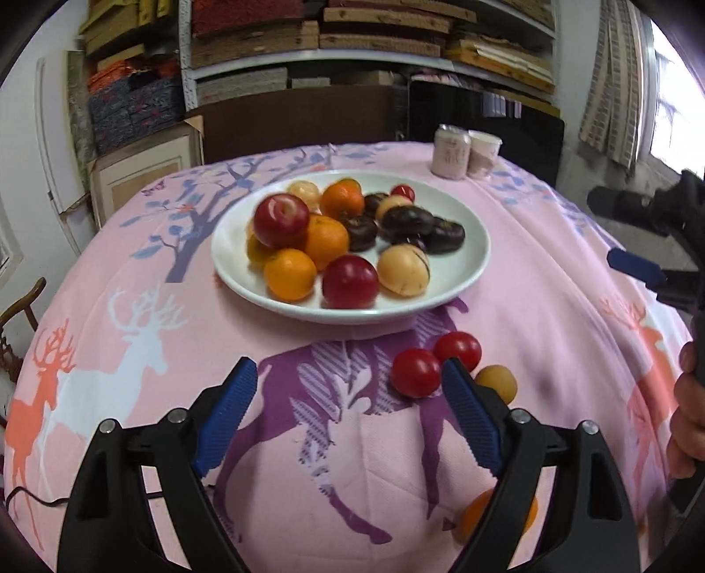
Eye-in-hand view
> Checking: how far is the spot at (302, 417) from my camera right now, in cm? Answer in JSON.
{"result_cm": 14.4}
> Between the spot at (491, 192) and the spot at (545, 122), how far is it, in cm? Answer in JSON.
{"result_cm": 123.4}
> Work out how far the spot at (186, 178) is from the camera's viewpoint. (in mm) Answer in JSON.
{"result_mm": 440}
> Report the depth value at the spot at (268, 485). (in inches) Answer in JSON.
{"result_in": 4.4}
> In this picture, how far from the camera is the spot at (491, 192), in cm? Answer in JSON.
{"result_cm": 38.8}
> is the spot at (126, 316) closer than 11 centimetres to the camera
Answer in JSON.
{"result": false}
